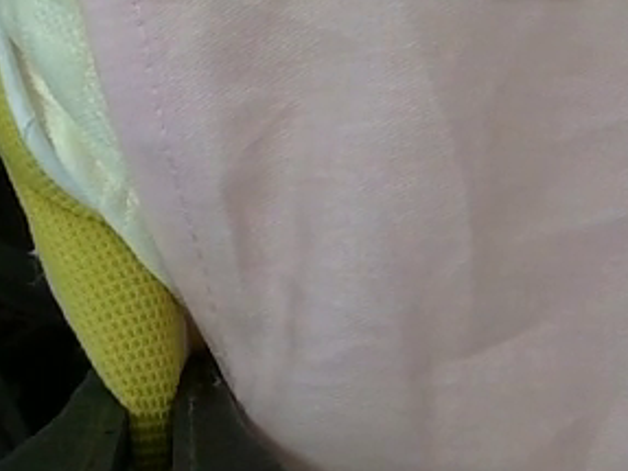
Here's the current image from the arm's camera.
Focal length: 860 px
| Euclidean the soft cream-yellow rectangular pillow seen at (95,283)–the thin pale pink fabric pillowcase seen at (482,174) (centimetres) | 5 |
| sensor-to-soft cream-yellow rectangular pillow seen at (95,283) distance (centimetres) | 12 |
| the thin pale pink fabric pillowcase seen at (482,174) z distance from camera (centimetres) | 11 |
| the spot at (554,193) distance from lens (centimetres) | 12 |
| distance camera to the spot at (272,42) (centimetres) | 11 |
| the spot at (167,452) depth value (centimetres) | 10 |
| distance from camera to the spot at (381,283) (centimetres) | 11 |
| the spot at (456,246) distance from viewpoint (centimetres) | 11 |
